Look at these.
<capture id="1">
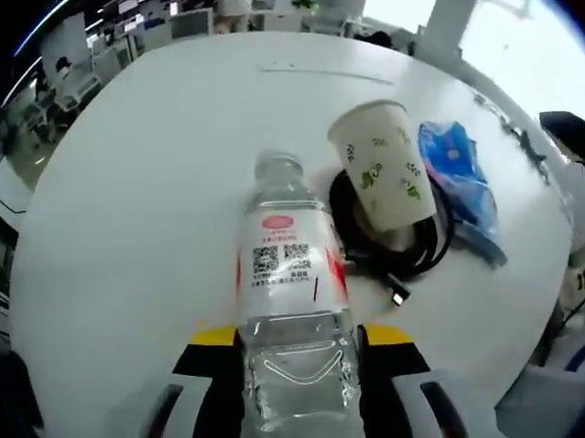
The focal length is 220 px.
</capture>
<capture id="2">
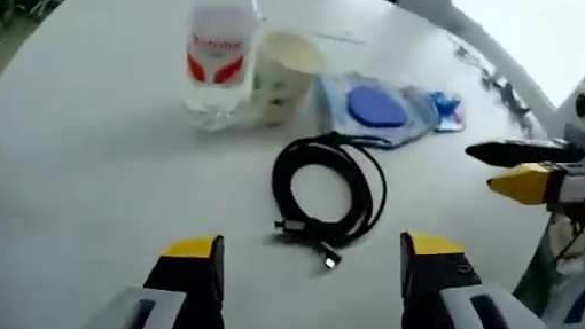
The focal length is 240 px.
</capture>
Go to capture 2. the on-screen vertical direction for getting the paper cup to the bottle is up
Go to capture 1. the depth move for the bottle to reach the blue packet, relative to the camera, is farther
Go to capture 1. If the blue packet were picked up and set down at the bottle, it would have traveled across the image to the left.
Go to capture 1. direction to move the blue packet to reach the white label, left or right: left
